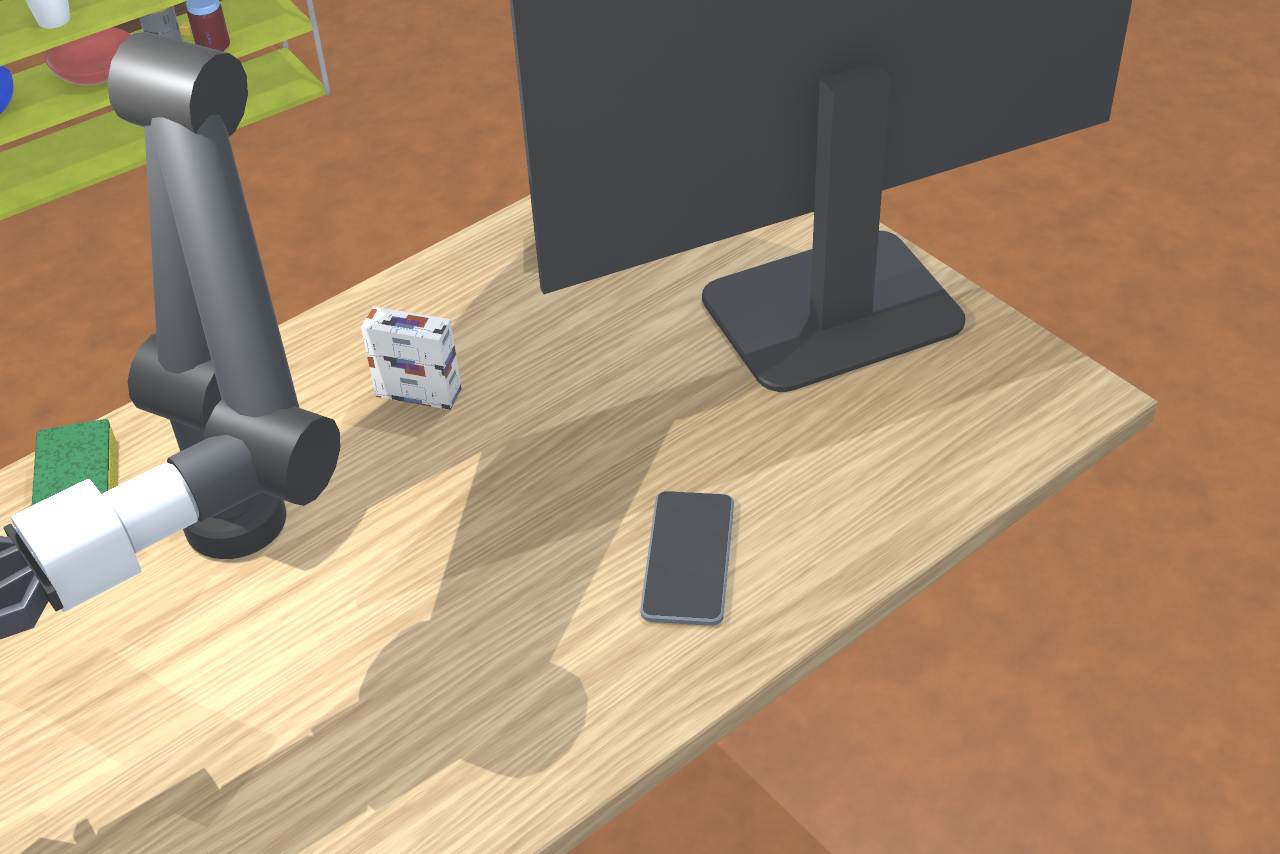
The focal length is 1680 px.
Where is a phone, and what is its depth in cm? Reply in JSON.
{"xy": [688, 558], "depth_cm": 141.9}
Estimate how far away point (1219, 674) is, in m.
2.320
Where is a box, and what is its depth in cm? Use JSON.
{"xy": [412, 357], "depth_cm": 153.0}
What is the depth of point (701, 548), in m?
1.426
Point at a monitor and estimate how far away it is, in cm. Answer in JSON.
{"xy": [787, 140], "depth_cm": 146.9}
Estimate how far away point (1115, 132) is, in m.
3.210
